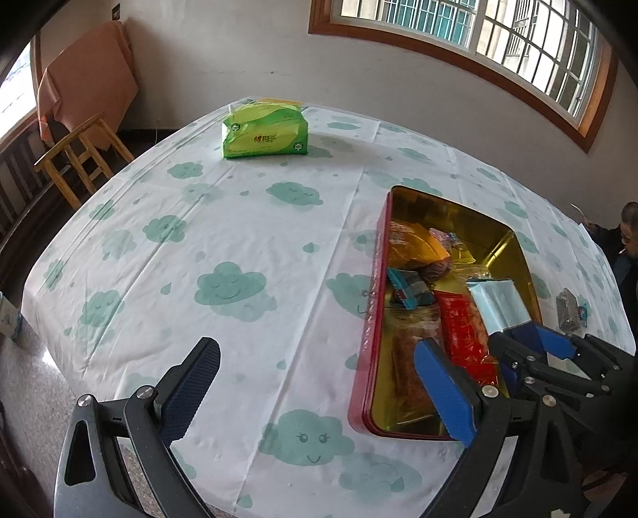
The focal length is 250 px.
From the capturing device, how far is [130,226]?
9.68 inches

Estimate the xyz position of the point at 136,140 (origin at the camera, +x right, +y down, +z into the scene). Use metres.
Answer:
(-1.658, -1.199, 1.559)

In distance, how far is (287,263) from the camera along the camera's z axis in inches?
9.24

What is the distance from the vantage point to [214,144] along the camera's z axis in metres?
0.368

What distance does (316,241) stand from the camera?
25.4 centimetres

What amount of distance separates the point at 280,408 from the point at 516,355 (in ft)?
0.565

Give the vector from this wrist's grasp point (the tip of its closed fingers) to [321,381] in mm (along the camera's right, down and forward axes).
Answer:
(3, 50, 44)

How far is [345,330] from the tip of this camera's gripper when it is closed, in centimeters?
7.5

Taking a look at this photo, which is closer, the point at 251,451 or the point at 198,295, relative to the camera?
the point at 251,451

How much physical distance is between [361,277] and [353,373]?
0.302ft

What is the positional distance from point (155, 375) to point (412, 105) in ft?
4.196

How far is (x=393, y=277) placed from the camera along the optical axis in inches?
7.89

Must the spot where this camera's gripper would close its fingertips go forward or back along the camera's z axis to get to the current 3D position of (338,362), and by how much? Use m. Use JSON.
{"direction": "forward", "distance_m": 0.054}

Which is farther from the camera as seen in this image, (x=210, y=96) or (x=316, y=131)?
(x=210, y=96)

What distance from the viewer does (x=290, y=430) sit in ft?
0.493

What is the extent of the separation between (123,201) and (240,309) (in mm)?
274

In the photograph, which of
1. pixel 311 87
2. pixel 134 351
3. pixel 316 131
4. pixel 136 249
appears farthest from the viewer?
pixel 311 87

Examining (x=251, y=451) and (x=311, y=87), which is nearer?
(x=251, y=451)

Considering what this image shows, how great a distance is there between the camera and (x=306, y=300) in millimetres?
214

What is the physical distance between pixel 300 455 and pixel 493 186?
55.4 cm

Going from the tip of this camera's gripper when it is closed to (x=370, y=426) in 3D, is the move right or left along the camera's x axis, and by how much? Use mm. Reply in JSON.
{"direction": "right", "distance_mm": 30}

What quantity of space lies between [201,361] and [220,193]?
0.254m

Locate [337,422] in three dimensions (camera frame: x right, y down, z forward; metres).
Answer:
(0.015, 0.112, 0.157)

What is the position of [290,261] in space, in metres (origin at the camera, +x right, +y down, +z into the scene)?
(-0.026, -0.009, 0.236)

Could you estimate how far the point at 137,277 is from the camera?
0.207 metres

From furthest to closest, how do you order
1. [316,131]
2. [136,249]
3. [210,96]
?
1. [210,96]
2. [316,131]
3. [136,249]

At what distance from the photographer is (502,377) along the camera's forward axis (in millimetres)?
169
